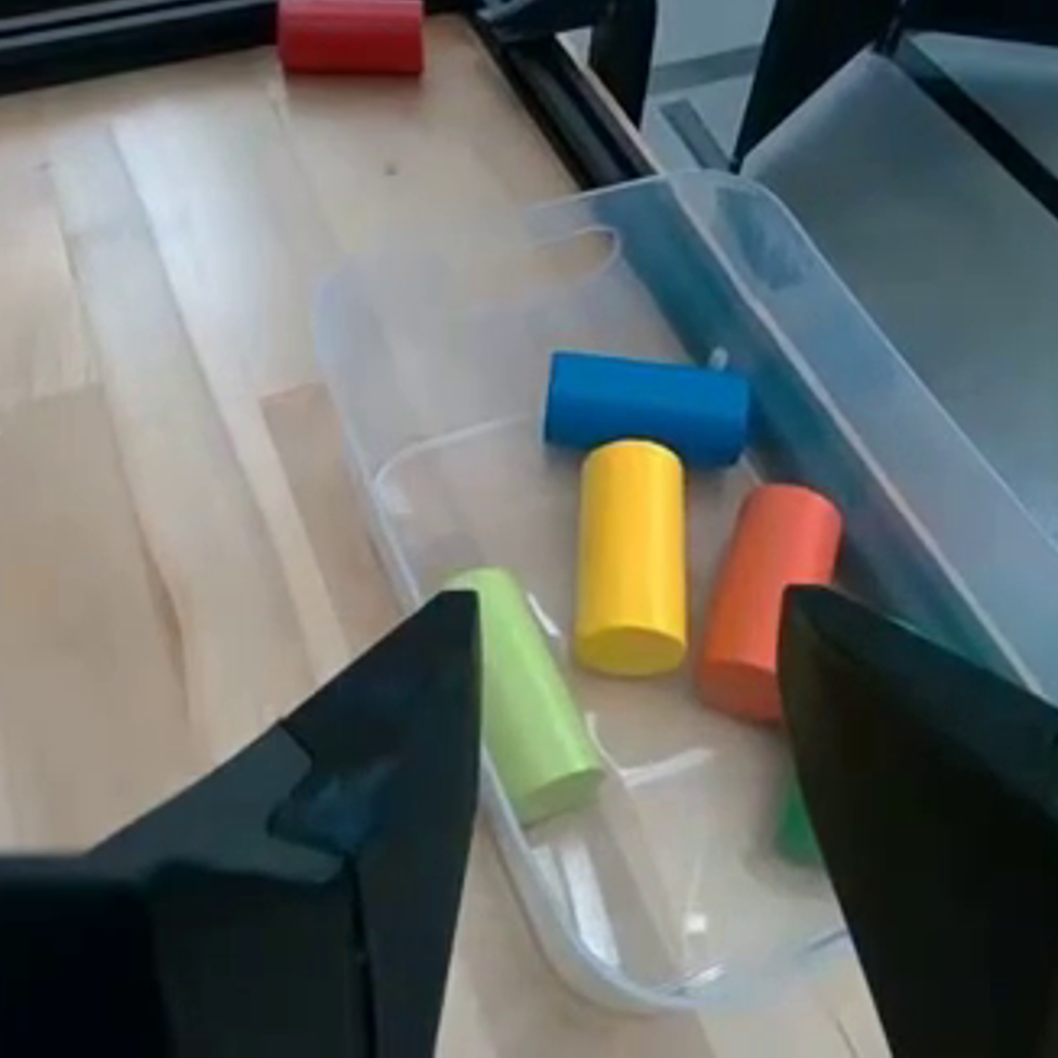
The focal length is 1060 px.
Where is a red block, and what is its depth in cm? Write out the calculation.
Location: (352, 34)
Edge pixels: (277, 37), (423, 37)
Span in pixels = 423 - 277 = 146 px
Physical span ≈ 6.1 cm
Depth = focal length × physical span / span in pixels = 1060 × 6.1 / 146 = 44.3 cm
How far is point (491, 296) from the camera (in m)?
0.386
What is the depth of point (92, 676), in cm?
29.3
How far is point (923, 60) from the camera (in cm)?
207.5
